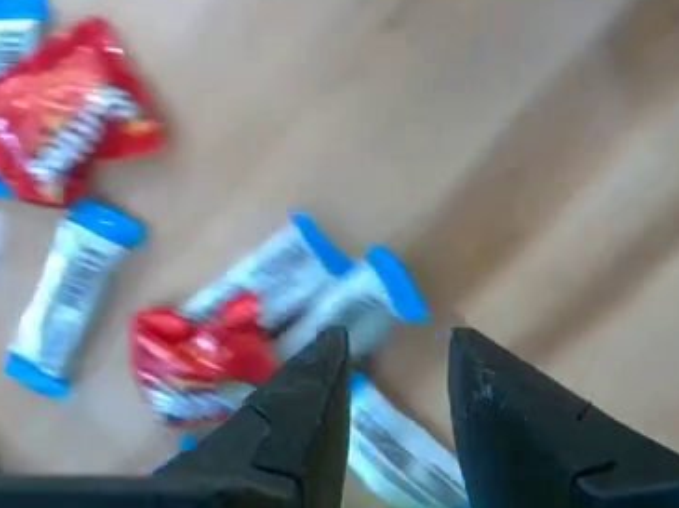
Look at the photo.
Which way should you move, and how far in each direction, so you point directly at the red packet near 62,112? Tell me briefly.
It needs 14.1 centimetres left and 2.3 centimetres up.
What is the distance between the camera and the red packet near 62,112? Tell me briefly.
The depth is 27.1 centimetres.
